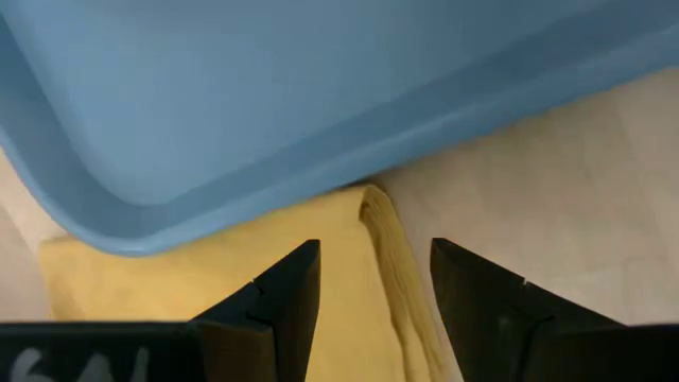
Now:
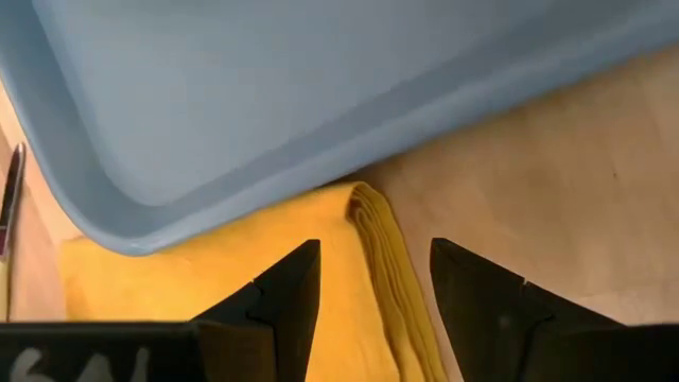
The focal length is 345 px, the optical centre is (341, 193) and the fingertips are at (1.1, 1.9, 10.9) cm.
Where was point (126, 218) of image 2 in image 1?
[119, 219]
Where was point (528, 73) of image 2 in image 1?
[527, 93]
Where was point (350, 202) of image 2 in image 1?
[362, 203]
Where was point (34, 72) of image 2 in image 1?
out of view
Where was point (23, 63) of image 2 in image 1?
out of view
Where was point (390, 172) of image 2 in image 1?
[395, 174]
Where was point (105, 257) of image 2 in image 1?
[94, 257]
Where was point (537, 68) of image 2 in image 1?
[535, 88]
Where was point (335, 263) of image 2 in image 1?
[344, 261]
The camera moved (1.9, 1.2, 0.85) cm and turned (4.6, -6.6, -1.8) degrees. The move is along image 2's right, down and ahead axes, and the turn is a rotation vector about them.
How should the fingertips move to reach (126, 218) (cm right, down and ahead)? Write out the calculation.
In image 1: (119, 219)
Lens distortion: small
Without the rotation = (119, 219) rotated by (-4.6, 6.6, 1.8) degrees = (169, 239)
Shift in x = 169 - 126 = 43 px
Pixels from centre = 169 - 341 = -172 px
Depth = (focal length × move right - pixels from centre × move ahead) / shift = (345 × 1.9 - (-172) × 0.85) / 43 = (655.5 - (-146.2)) / 43 = 801.7 / 43 = 18.6 cm
Right of the camera ≈ -11.7 cm
Down from the camera ≈ 1.3 cm
Offset = (right, down, depth) - fingertips = (-11.7, 1.3, 18.6) - (1.1, 1.9, 10.9) = (-12.8, -0.6, 7.7) cm
Between the fingers? no
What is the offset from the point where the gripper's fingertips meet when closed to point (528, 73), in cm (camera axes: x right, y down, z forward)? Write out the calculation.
In image 1: (527, 93)
Lens distortion: small
Without the rotation = (527, 93) rotated by (-4.6, 6.6, 1.8) degrees = (580, 123)
Shift in x = 580 - 528 = 52 px
Pixels from centre = 580 - 341 = 239 px
Depth = (focal length × move right - pixels from centre × move ahead) / shift = (345 × 1.9 - 239 × 0.85) / 52 = (655.5 - 203.15) / 52 = 452.35 / 52 = 8.7 cm
Right of the camera = (x - centre x) × depth / focal length = (528 - 341) × 8.7 / 345 = 4.7 cm
Down from the camera = (y - centre y) × depth / focal length = (73 - 193) × 8.7 / 345 = -3.0 cm
Offset = (right, down, depth) - fingertips = (4.7, -3.0, 8.7) - (1.1, 1.9, 10.9) = (3.6, -4.9, -2.2) cm
Between the fingers? no
